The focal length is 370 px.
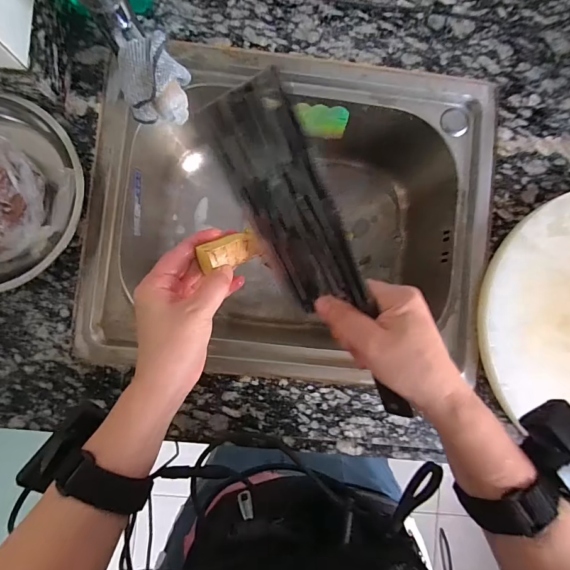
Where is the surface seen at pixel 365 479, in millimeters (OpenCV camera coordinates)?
(129, 311, 596)

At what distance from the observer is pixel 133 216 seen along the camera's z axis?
0.511 m

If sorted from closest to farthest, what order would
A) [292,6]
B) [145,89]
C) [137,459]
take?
[137,459], [145,89], [292,6]

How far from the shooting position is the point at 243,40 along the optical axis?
488 millimetres

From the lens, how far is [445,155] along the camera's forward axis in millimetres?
520

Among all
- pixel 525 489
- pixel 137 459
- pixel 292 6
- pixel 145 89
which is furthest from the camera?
pixel 292 6

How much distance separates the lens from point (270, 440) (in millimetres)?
455

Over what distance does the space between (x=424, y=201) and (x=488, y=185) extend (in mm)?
95

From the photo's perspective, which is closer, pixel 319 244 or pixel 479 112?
pixel 319 244

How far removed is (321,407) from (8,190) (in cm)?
43.9

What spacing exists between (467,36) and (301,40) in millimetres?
229

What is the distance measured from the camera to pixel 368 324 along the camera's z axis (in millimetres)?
265

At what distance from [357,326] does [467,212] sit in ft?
1.077

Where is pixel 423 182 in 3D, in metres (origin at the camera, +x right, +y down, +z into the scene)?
(0.211, -0.156, 0.566)

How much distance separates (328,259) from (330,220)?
32 millimetres

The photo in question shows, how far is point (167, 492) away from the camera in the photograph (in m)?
0.796

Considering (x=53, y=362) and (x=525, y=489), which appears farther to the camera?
(x=53, y=362)

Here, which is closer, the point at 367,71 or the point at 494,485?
the point at 494,485

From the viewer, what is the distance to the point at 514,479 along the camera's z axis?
240mm

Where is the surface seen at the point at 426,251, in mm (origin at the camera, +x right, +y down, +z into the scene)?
(217, -51, 569)

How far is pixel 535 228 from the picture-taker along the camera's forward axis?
0.470 meters

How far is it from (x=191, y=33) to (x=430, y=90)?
32.6 cm

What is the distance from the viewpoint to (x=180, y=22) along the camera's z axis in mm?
484
